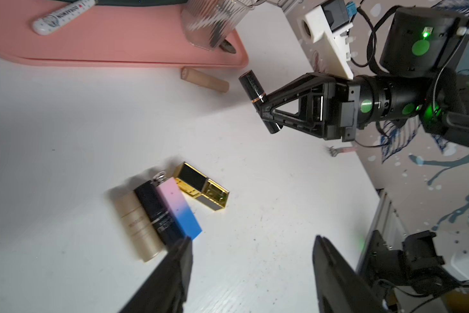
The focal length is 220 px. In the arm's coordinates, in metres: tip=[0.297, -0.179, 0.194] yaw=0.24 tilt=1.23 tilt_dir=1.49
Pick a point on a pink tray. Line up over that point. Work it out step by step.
Pink tray: pixel (119, 36)
Where the gripper would land: (128, 273)
Offset right in the image: about -0.097 m
Offset up in the image: about 0.253 m
Image right, in the arm's axes = (cos(yaw), sin(yaw)) = (cos(0.24), sin(0.24)) = (0.971, 0.238)
Image up, in the arm's axes = (-sin(yaw), cos(yaw)) = (-0.238, 0.971)
Move = offset right * image right + offset up * image up = -0.097 * (0.971, 0.238) + 0.253 * (-0.238, 0.971) = (-0.154, 0.223) m
Target = tip + move = (0.297, -0.179) + (-0.154, 0.223) = (0.143, 0.044) m
Distance to move = sqrt((-0.154)^2 + 0.223^2) = 0.271 m
Lined up already (within 0.02 m)? 0.271 >= 0.02, so no
